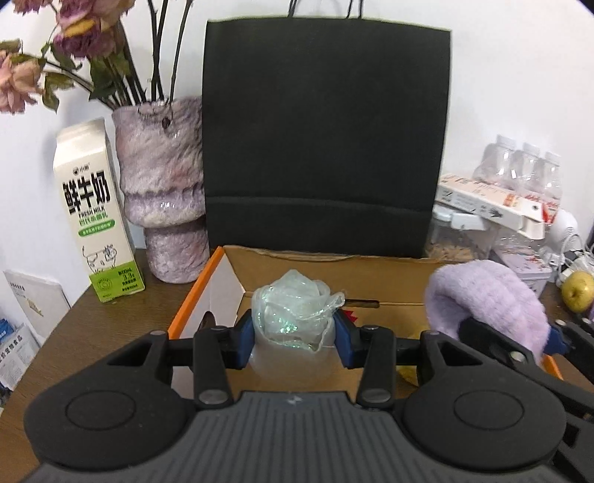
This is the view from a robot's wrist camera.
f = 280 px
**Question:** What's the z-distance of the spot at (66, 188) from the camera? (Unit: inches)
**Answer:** 9.1 in.

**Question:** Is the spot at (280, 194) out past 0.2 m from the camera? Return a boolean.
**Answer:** True

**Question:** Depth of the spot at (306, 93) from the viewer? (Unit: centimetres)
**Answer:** 23.7 cm.

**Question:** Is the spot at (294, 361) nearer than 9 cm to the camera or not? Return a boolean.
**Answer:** False

